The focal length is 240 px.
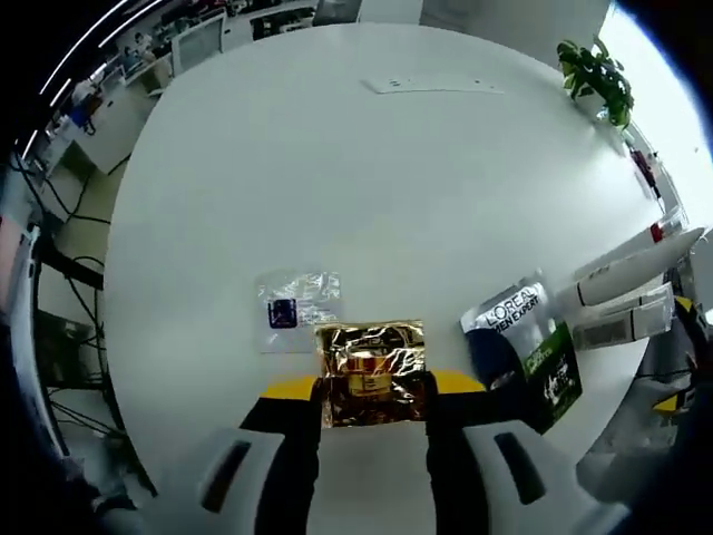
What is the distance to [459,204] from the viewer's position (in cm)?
20.4

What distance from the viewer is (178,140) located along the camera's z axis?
243mm

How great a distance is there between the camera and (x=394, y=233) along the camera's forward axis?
0.192 meters

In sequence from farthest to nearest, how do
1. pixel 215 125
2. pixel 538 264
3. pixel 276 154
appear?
1. pixel 215 125
2. pixel 276 154
3. pixel 538 264

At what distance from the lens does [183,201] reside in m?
0.204

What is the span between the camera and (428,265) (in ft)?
0.601

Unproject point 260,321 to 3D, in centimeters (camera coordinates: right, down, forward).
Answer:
(-7.7, 4.2, 16.6)

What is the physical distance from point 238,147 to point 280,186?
0.098 meters

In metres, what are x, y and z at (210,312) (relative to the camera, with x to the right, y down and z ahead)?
(-0.127, 0.038, 0.166)

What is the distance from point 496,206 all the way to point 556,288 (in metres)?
0.108

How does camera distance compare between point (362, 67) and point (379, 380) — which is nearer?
point (379, 380)

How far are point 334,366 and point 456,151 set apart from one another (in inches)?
9.87

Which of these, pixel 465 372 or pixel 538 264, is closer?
pixel 465 372

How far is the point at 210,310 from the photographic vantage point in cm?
16.7

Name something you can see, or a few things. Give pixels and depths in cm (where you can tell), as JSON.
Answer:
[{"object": "clear packet", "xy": [296, 309]}, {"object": "gold foil sachet", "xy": [371, 370], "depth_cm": 11.2}, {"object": "white counter", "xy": [334, 167], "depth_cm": 21.5}]

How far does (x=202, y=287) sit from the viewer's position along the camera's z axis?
0.173 meters

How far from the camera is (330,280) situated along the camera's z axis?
0.178 m

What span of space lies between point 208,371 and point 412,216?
0.720ft
